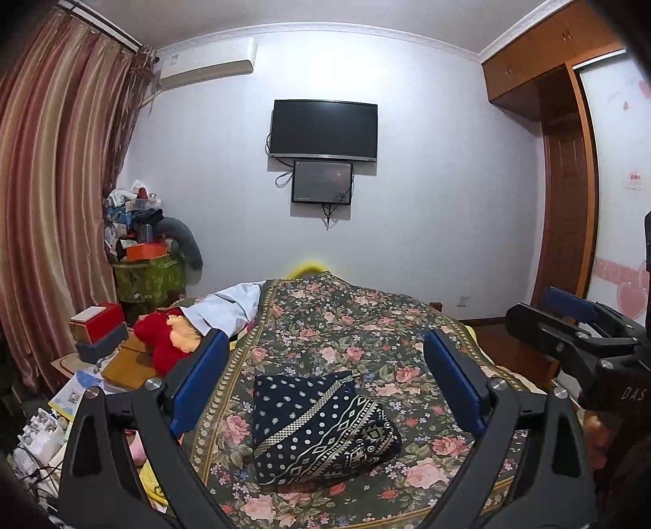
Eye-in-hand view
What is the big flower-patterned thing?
It is a floral cover spread over a bed.
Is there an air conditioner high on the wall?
Yes, a white air conditioner is mounted near the ceiling.
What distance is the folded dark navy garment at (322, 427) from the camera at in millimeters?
about 337 millimetres
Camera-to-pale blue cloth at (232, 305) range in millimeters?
about 880 millimetres
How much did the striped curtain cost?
Can't tell from the photo.
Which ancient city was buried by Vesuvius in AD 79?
Pompeii was buried when Vesuvius erupted in AD 79.
